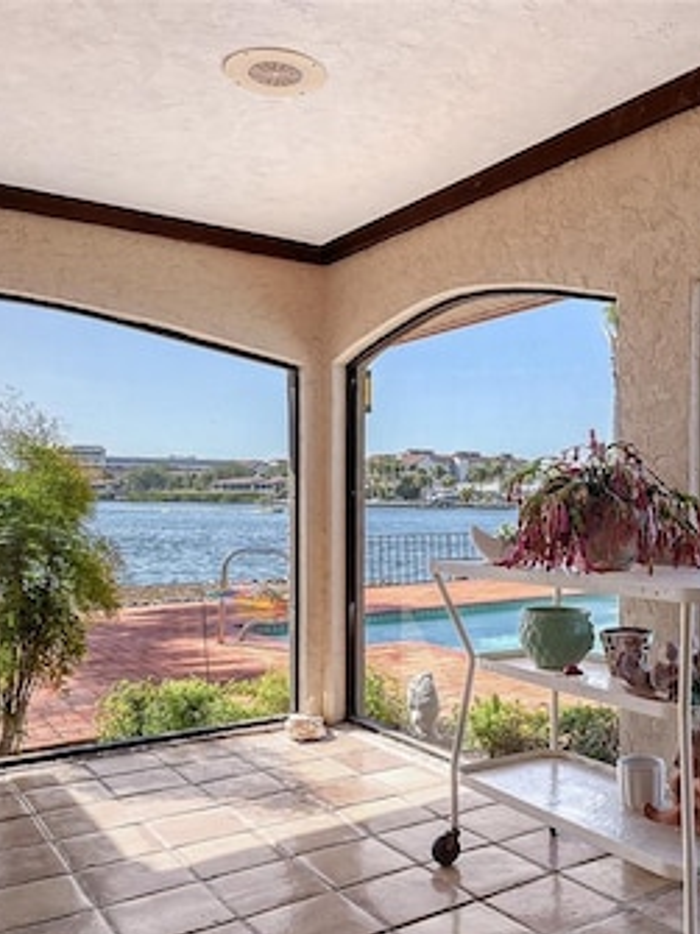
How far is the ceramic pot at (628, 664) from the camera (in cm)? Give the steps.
Edge pixels: (630, 626), (630, 691)
Real size ≈ 18.6 cm
Apparent size = 691 - 626 = 65 px
Focal length ≈ 850 px
Depth = focal length * real size / apparent size = 850 * 18.6 / 65 = 243.2 cm
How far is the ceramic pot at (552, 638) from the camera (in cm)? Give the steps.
Edge pixels: (520, 638), (594, 638)
Real size ≈ 22.7 cm
Apparent size = 594 - 520 = 74 px
Depth = focal length * real size / apparent size = 850 * 22.7 / 74 = 260.7 cm
